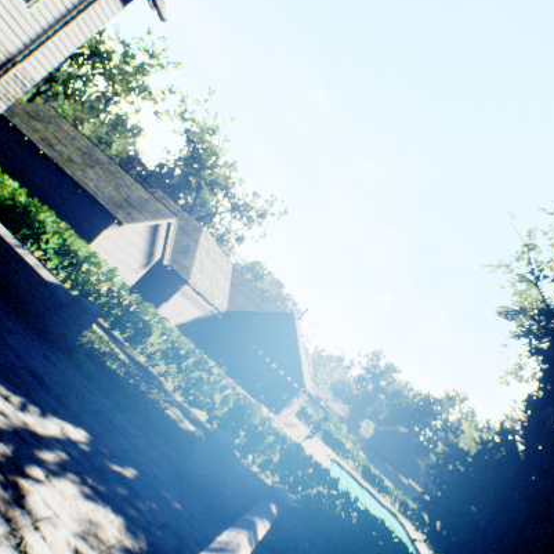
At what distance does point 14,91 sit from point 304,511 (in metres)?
14.4

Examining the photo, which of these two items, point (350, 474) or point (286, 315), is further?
point (350, 474)

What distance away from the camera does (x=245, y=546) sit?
4.69 metres

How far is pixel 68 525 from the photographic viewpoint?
4.43m

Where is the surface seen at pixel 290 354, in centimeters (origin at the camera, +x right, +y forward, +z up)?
(145, 3997, -719)

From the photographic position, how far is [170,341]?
17.5 m

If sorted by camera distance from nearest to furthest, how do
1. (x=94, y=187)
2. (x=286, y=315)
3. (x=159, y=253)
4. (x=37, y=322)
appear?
1. (x=37, y=322)
2. (x=94, y=187)
3. (x=159, y=253)
4. (x=286, y=315)

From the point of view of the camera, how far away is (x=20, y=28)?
10034 millimetres

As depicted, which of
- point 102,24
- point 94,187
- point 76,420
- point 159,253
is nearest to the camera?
point 76,420

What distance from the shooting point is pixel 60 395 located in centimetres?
694

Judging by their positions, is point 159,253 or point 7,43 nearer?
point 7,43

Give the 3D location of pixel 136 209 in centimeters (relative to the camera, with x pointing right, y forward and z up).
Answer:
(-720, 2468, 341)

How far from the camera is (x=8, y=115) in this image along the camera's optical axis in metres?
26.5

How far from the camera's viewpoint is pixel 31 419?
573cm

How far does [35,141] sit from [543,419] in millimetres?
29858

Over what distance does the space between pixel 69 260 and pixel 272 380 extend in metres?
23.4

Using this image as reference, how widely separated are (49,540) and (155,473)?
297cm

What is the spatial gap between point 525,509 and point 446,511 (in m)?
3.83

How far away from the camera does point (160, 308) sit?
32.4 m

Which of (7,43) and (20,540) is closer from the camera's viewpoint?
(20,540)

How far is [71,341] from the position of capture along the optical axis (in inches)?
347

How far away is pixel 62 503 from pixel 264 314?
36.5m

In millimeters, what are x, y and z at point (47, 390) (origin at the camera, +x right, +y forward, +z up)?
(-3292, 6804, -1693)
